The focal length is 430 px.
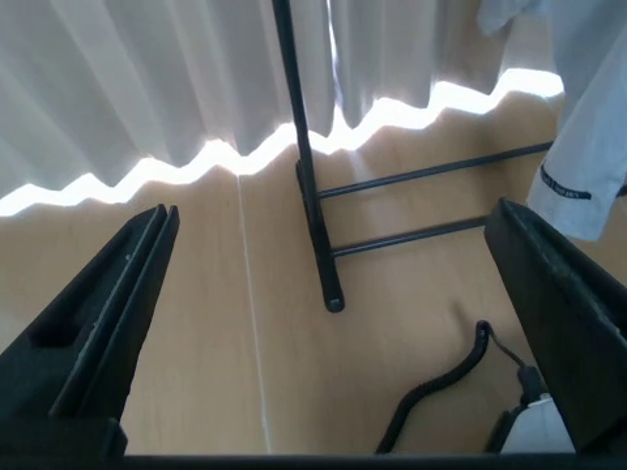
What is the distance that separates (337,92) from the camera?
3.302ft

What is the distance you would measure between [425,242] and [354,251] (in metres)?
0.15

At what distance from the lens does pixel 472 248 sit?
889mm

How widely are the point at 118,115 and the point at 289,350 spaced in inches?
25.65

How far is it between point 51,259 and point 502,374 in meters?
1.01

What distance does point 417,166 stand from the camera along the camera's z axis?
3.285ft

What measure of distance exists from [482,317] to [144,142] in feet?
2.83

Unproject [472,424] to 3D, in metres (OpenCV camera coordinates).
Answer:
(0.268, 0.322, 0.728)

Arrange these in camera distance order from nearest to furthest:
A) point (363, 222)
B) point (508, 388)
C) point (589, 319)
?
1. point (589, 319)
2. point (508, 388)
3. point (363, 222)

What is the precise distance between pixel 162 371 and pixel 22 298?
0.41 meters

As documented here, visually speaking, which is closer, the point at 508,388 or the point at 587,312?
the point at 587,312

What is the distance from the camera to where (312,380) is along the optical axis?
0.79 metres

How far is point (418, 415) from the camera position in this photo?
0.74 m

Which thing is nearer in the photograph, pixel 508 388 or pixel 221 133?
pixel 508 388

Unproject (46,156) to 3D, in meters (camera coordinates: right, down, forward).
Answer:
(-0.645, -0.191, 0.999)

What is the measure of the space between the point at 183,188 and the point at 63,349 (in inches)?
38.41

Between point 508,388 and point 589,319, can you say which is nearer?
point 589,319

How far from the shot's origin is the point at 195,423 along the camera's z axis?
0.78 meters

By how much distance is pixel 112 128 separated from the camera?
983 millimetres

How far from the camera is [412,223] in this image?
93.1 cm

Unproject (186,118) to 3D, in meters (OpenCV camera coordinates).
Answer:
(-0.303, -0.277, 0.998)

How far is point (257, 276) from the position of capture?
0.91 m

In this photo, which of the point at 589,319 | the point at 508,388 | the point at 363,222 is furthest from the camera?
the point at 363,222
